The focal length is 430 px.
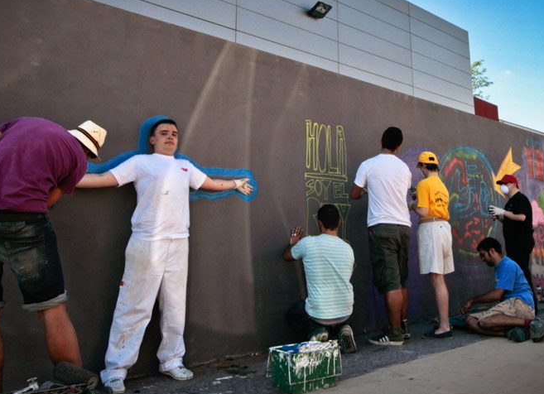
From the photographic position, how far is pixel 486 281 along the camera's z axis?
6.27m

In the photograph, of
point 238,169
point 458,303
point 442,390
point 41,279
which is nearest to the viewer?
point 41,279

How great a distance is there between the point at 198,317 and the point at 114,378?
32.4 inches

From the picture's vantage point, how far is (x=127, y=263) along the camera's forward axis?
2.91m

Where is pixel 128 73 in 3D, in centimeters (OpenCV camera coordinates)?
(-107, -92, 317)

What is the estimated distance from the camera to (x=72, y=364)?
2.14 m

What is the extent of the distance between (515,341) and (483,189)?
2.99 meters

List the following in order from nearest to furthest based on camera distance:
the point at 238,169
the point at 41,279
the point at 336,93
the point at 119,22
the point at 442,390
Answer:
the point at 41,279 < the point at 442,390 < the point at 119,22 < the point at 238,169 < the point at 336,93

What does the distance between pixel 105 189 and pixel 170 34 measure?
4.55ft

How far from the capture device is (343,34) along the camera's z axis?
1148 centimetres

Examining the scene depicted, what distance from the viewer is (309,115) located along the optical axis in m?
4.40

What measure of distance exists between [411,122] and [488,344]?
2.79 metres

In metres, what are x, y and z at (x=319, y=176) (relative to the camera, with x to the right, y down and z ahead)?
(0.48, -0.21, 4.41)

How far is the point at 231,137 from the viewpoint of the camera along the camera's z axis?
148 inches

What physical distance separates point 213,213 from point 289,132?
3.96 feet

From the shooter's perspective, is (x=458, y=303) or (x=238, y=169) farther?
(x=458, y=303)

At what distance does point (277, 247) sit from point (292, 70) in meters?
1.78

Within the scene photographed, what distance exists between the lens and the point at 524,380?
111 inches

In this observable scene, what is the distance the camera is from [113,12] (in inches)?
124

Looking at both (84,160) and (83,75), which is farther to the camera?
(83,75)

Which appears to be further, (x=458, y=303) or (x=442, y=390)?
(x=458, y=303)

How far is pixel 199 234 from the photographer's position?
11.3 ft

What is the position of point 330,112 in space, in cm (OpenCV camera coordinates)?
(62, -90, 462)
